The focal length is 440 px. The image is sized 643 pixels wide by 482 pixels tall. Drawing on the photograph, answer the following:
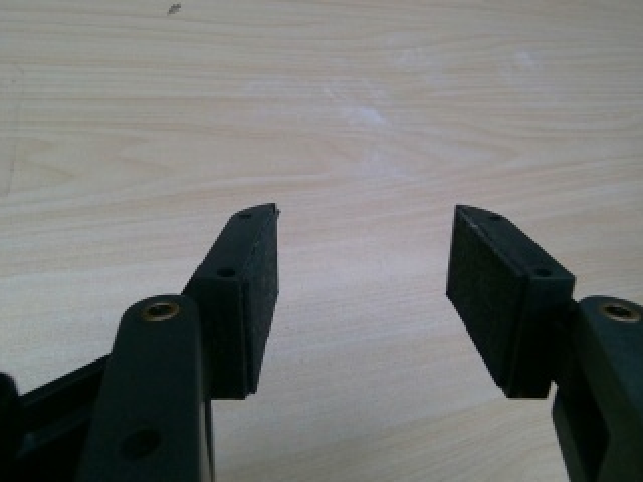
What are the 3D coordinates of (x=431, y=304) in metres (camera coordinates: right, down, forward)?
(0.048, 0.028, 0.189)

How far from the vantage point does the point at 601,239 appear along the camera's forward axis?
0.763ft

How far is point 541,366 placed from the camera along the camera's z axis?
83 millimetres

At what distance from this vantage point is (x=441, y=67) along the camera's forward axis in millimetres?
305

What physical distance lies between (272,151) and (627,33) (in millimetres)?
405

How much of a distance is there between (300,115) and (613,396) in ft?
0.709

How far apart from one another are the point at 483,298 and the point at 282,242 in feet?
0.372

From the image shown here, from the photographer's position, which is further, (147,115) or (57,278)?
(147,115)

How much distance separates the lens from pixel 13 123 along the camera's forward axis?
20.5 centimetres

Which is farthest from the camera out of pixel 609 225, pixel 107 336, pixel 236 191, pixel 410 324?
pixel 609 225

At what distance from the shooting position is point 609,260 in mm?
225

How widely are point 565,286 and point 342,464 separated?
0.338 feet

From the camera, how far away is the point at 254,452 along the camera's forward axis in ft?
0.470

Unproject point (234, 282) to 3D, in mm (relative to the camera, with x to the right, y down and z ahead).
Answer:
(-15, 7, 78)

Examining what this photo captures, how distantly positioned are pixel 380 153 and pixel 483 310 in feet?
0.522

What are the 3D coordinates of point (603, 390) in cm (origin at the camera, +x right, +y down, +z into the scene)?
(4.1, 2.1, 6.1)

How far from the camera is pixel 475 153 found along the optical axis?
256 millimetres

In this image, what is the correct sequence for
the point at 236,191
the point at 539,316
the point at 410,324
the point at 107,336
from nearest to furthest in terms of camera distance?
the point at 539,316 < the point at 107,336 < the point at 410,324 < the point at 236,191

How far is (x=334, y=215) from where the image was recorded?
208 mm

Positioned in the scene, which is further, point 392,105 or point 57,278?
point 392,105

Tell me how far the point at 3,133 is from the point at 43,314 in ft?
0.321

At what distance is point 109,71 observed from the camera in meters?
0.239

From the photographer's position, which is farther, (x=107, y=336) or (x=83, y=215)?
(x=83, y=215)
